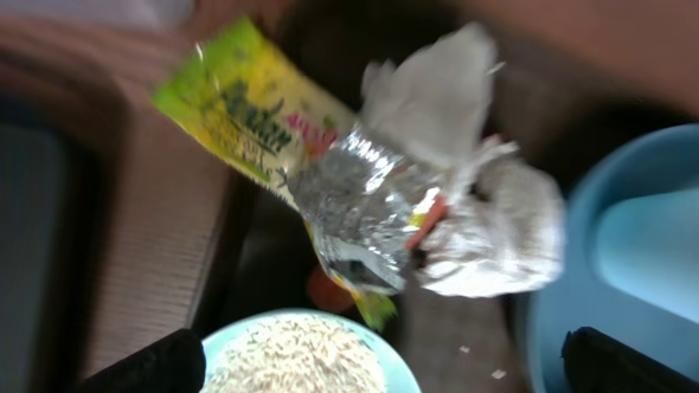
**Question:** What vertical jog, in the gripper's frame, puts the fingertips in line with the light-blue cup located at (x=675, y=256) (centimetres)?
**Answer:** down by 2.2 centimeters

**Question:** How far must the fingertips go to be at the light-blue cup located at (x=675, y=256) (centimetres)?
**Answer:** 15.8 centimeters

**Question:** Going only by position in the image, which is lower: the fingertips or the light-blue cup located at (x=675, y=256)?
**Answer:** the fingertips

